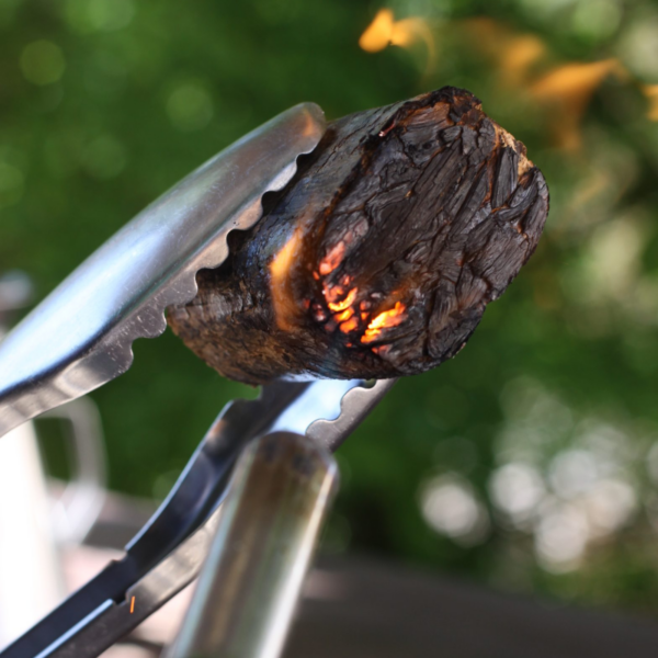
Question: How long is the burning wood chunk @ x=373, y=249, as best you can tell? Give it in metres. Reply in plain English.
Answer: Judging from the image, the burning wood chunk @ x=373, y=249 is about 0.080 m long.

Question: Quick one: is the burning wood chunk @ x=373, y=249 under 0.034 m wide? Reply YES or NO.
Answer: NO

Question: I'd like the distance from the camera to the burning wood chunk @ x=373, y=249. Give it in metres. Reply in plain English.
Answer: Looking through the camera, the burning wood chunk @ x=373, y=249 is about 0.235 m away.

